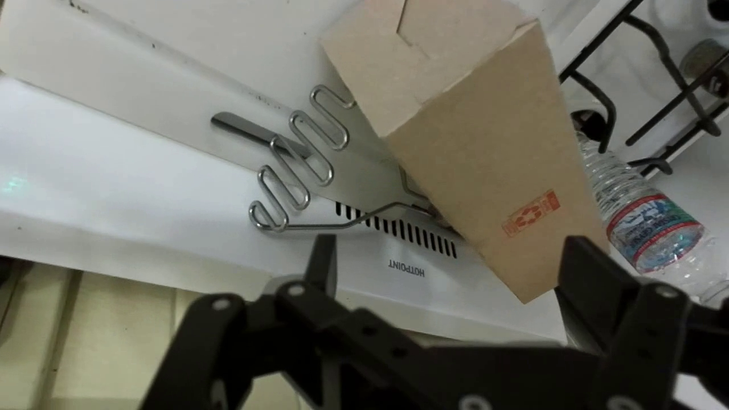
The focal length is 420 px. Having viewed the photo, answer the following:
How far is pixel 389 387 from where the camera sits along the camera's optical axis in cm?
7.8

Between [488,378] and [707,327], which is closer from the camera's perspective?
[488,378]

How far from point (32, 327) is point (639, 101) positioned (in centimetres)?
54.3

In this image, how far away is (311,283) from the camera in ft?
0.395

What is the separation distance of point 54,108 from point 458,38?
215mm

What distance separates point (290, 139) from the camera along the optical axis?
288 mm

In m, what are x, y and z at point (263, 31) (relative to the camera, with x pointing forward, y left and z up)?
(0.234, 0.058, 0.098)

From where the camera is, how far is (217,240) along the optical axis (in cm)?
25.9

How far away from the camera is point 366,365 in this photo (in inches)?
3.25

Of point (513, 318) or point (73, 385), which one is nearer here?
point (73, 385)

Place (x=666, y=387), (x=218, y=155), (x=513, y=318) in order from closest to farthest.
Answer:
(x=666, y=387) → (x=218, y=155) → (x=513, y=318)

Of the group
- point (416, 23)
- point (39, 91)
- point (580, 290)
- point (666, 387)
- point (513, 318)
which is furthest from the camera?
point (513, 318)

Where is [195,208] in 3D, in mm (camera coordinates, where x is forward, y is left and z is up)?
(257, 106, -1)

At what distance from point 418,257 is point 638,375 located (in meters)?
0.315

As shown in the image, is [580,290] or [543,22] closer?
[580,290]

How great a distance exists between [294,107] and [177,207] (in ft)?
0.311

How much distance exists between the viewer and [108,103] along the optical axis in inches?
9.41

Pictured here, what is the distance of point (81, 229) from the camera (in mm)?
212

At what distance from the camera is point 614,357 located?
8.2 centimetres

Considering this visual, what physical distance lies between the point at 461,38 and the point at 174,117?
0.579ft

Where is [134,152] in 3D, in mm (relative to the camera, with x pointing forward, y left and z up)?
(247, 137, 32)

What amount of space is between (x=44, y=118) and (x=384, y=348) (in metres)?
0.235

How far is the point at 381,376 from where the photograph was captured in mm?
80
